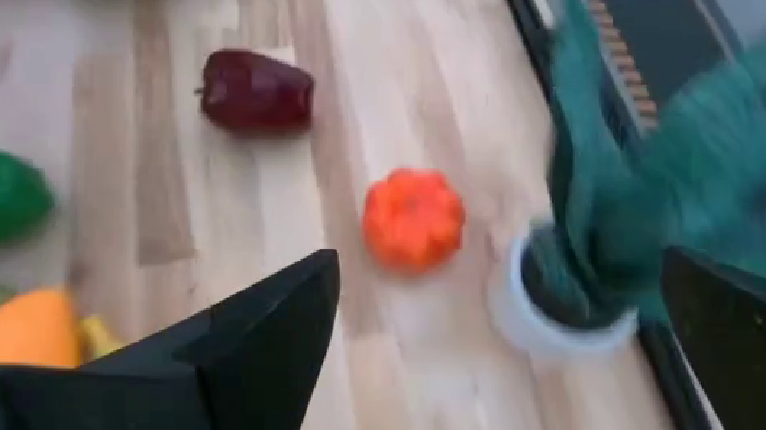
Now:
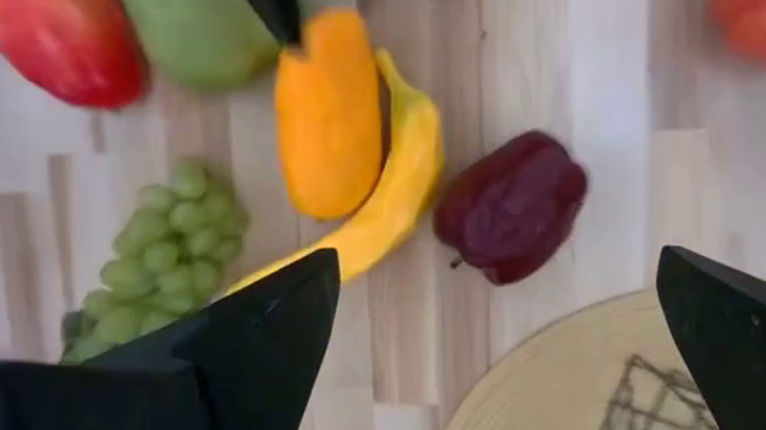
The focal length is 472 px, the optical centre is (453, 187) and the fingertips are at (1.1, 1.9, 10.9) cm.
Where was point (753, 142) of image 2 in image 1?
[429, 333]
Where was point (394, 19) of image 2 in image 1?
[105, 287]
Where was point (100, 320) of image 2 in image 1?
out of view
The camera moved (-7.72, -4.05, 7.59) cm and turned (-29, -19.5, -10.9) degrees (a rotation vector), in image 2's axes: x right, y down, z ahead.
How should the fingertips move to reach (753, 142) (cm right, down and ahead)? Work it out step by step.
Match in image 1: (429, 333)
Lens distortion: small
Corrected for the turn = (429, 333) rotated by (29, 19.5, 10.9) degrees = (590, 97)
Disparity in x = 590 - 753 = -163 px
Pixels from centre = 590 - 453 = 137 px
Depth = (focal length * move right - pixels from centre * move ahead) / disparity = (472 * (-7.72) - 137 * 7.59) / (-163) = (-3643.84 - 1039.83) / (-163) = -4683.67 / (-163) = 28.7 cm
Right of the camera ~ 18.5 cm
Down from the camera ~ -2.7 cm
Offset = (right, down, depth) - fingertips = (18.5, -2.7, 28.7) - (1.1, 1.9, 10.9) = (17.4, -4.6, 17.8) cm
Between the fingers? no
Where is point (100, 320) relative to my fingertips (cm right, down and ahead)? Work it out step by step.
Match in image 1: out of view, so can't triangulate
Estimated depth ~ 25.9 cm
Right of the camera ~ -19.6 cm
Down from the camera ~ 7.4 cm
Offset = (right, down, depth) - fingertips = (-19.6, 7.4, 25.9) - (1.1, 1.9, 10.9) = (-20.7, 5.5, 15.0) cm
Between the fingers? no
